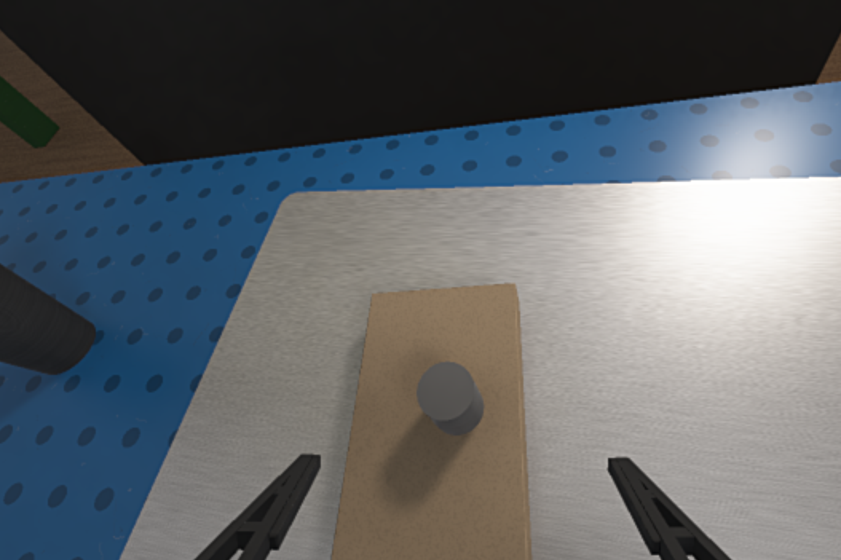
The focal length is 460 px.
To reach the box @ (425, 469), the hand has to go left.
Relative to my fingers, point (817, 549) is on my right.
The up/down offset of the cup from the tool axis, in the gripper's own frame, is 6 millimeters up.
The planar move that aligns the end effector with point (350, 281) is 84 millimeters to the left and 19 millimeters up.
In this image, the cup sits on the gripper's left.
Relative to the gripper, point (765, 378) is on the right.
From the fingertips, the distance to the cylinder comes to 69 millimeters.
